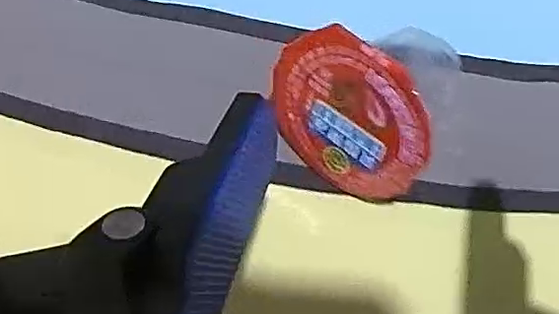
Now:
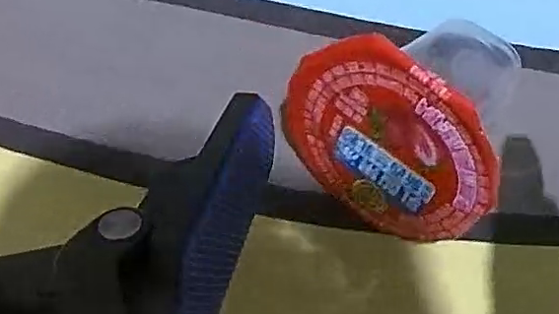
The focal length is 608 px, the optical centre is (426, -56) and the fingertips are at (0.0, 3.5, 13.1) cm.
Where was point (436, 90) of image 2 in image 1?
[380, 62]
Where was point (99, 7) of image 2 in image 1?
[123, 24]
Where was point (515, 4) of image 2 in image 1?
[465, 22]
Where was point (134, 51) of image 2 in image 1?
[152, 57]
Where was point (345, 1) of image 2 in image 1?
[322, 20]
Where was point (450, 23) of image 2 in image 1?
[404, 31]
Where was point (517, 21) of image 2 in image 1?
[466, 35]
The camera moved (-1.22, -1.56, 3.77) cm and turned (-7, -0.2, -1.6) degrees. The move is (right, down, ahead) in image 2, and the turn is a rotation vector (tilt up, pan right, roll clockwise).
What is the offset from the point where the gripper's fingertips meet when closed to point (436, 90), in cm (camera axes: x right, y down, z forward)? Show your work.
In image 1: (380, 62)
Lens distortion: small
With the camera's turn undone = (380, 62) rotated by (7, 0.2, 1.6) degrees = (381, -15)
Shift in y = -15 - 90 = -105 px
Pixels from centre = -15 - (-56) = 41 px
Depth = (focal length × move down - pixels from centre × move ahead) / shift = (608 × (-1.56) - 41 × 3.77) / (-105) = (-948.48 - 154.57) / (-105) = -1103.05 / (-105) = 10.5 cm
Right of the camera = (x - centre x) × depth / focal length = (436 - 426) × 10.5 / 608 = 0.2 cm
Down from the camera = (y - centre y) × depth / focal length = (90 - (-56)) × 10.5 / 608 = 2.5 cm
Offset = (right, down, depth) - fingertips = (0.2, 2.5, 10.5) - (0.0, 3.5, 13.1) = (0.2, -1.0, -2.6) cm
Between the fingers? maybe
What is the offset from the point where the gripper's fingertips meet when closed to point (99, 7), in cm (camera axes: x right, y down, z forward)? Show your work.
In image 1: (123, 24)
Lens distortion: large, but it has little effect on this depth
With the camera's turn undone = (123, 24) rotated by (7, 0.2, 1.6) degrees = (127, -59)
Shift in y = -59 - 7 = -66 px
Pixels from centre = -59 - (-56) = -3 px
Depth = (focal length × move down - pixels from centre × move ahead) / shift = (608 × (-1.56) - (-3) × 3.77) / (-66) = (-948.48 - (-11.31)) / (-66) = -937.17 / (-66) = 14.2 cm
Right of the camera ≈ -8.6 cm
Down from the camera ≈ 1.6 cm
Offset = (right, down, depth) - fingertips = (-8.6, 1.6, 14.2) - (0.0, 3.5, 13.1) = (-8.6, -1.9, 1.1) cm
Between the fingers? no
